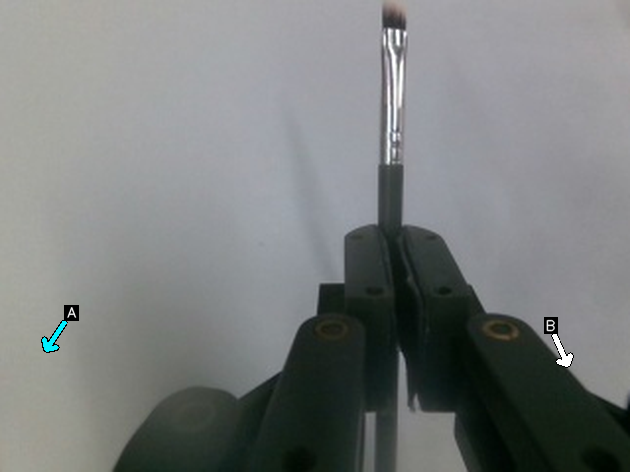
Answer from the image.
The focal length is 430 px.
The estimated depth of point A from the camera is 6.5 in.
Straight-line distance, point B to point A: 7.6 in.
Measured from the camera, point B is 6.0 in away.
